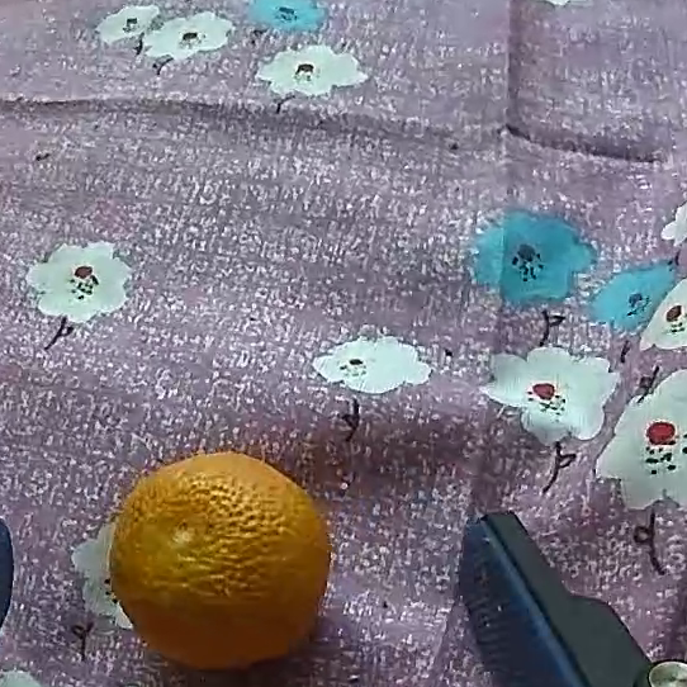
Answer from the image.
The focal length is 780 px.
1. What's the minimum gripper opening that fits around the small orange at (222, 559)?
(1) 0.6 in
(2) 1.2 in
(2)
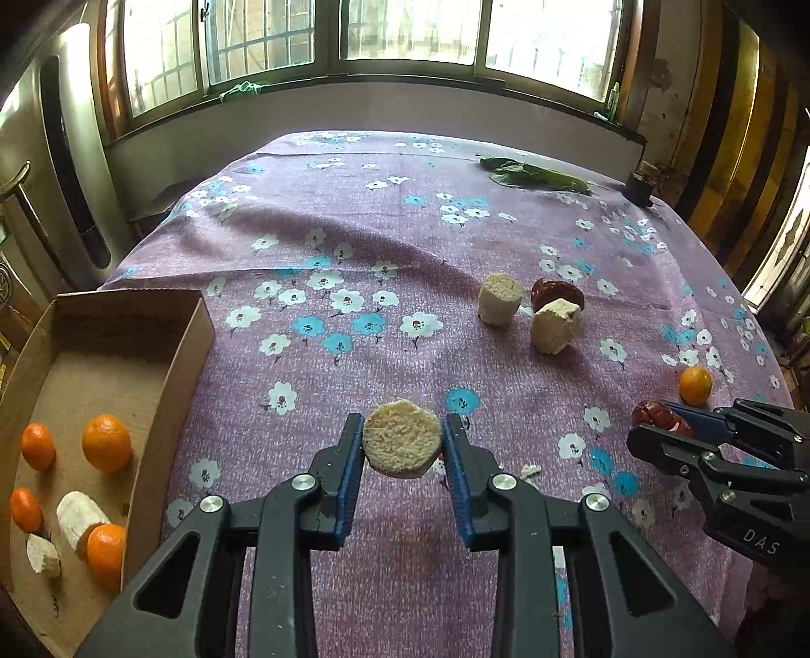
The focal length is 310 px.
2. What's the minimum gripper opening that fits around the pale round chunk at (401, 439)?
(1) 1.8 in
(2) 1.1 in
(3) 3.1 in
(2)
